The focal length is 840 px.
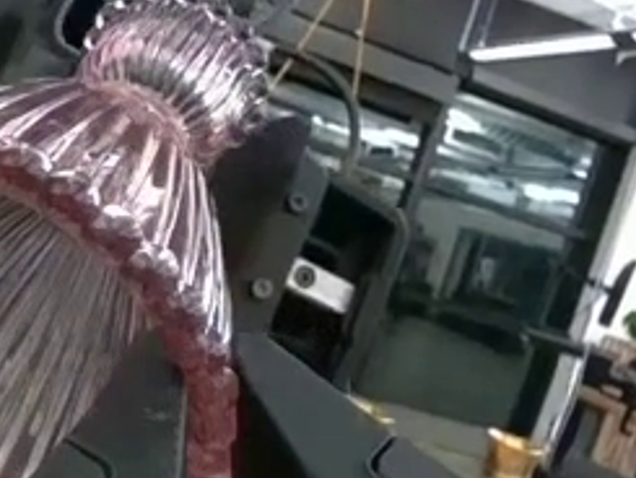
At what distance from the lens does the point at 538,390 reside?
18.000ft

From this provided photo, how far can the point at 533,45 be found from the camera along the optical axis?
16.290ft

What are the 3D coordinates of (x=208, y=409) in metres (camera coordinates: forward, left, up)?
(0.094, 0.012, -0.019)

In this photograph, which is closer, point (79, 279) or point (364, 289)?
point (79, 279)

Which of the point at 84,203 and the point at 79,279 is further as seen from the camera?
the point at 79,279

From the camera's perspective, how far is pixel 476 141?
17.055 ft

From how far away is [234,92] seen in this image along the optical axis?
0.514 ft

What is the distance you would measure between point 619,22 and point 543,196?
47.76 inches

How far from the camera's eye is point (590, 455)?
12.323ft

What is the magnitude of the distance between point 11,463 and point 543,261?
17.776 ft

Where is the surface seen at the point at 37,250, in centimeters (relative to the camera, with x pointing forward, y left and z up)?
(13.9, 4.8, -0.2)

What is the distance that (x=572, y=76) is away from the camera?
5192 mm

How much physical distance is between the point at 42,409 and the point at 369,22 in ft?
16.37

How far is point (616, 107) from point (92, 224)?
5.50 m

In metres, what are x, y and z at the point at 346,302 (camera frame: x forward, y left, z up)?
(0.239, -0.007, -0.017)

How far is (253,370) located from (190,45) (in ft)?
0.26

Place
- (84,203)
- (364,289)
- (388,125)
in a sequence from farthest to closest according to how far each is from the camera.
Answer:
(388,125) > (364,289) > (84,203)

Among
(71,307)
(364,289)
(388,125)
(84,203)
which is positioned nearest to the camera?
(84,203)

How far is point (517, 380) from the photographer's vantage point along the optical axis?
5467mm

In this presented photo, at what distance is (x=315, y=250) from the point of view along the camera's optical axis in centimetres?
25.0

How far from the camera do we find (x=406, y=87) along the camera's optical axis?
505.6cm
